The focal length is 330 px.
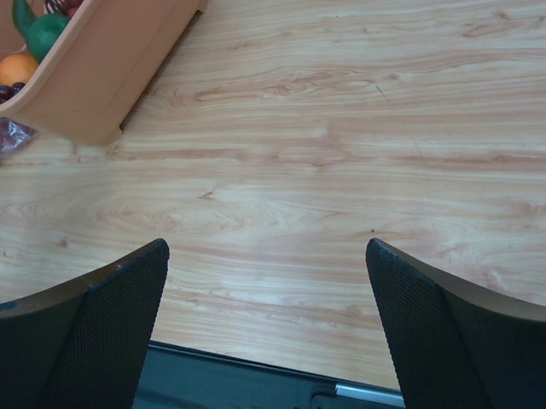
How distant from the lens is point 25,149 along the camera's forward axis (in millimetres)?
606

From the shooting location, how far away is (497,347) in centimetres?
6.4

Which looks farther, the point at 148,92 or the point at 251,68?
the point at 148,92

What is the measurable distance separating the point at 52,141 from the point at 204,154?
0.317 meters

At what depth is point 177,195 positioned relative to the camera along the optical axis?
48.2 centimetres

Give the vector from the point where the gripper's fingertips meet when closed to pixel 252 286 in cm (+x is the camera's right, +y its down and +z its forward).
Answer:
(-2.0, 8.5, 26.9)

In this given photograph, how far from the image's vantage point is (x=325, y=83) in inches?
17.67

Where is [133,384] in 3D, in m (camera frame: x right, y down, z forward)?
(-0.046, 0.062, 0.111)

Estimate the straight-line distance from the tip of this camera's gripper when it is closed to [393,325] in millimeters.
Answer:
60

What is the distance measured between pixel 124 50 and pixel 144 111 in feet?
0.346

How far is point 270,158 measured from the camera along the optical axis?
0.449m

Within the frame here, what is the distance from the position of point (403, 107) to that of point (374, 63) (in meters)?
0.076

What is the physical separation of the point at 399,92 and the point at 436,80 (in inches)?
1.75

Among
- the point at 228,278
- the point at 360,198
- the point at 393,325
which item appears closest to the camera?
the point at 393,325

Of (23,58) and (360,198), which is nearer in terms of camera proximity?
(360,198)

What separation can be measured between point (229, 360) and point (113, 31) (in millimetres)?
444

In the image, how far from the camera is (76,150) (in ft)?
1.855

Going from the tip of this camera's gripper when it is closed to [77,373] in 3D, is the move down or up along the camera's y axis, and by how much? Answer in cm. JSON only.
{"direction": "down", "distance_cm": 2.1}

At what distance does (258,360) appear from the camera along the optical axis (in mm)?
396

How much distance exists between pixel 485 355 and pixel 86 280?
0.333 feet

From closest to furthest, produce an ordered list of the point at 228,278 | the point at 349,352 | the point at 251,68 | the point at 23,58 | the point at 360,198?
1. the point at 349,352
2. the point at 360,198
3. the point at 228,278
4. the point at 251,68
5. the point at 23,58

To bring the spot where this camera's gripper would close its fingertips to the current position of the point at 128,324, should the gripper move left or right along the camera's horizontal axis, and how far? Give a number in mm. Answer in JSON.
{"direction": "left", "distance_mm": 45}

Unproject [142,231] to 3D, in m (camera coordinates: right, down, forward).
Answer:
(-0.187, 0.042, 0.487)

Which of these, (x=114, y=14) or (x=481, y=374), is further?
(x=114, y=14)

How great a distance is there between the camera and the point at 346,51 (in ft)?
1.477

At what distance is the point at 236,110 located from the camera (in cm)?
48.3

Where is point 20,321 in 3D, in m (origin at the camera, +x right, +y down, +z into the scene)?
(-0.047, 0.022, 0.062)
